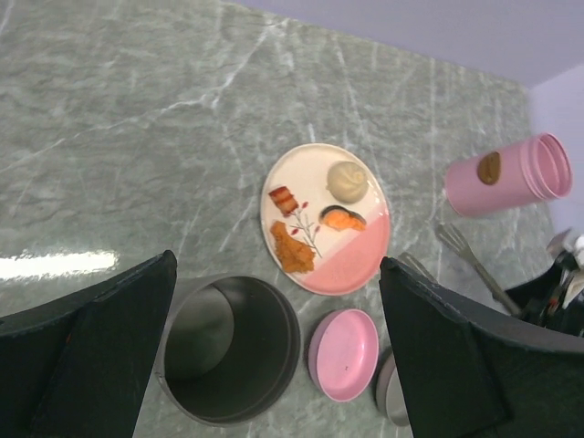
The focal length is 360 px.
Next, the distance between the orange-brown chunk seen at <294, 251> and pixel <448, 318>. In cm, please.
33.5
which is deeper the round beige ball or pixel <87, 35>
round beige ball
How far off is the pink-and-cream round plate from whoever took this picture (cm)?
51.0
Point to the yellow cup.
not in frame
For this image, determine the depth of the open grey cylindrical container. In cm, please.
37.7
